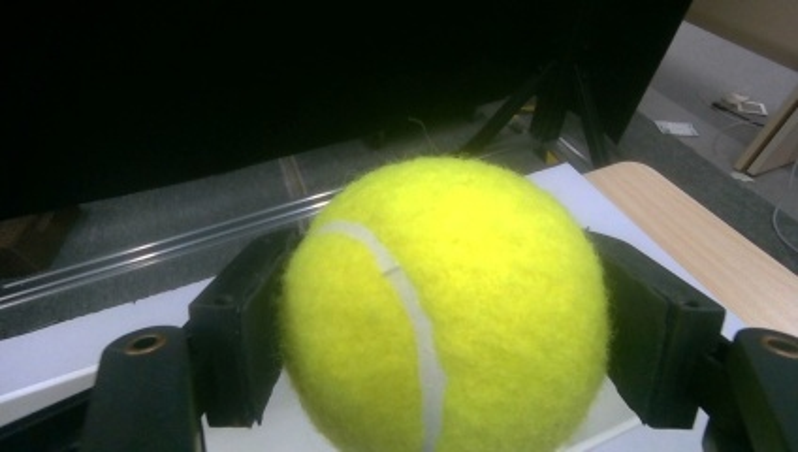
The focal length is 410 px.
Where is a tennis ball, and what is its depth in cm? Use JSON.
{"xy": [445, 326], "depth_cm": 6.3}
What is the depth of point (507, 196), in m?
0.074
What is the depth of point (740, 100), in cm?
168.7
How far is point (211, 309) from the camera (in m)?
0.065
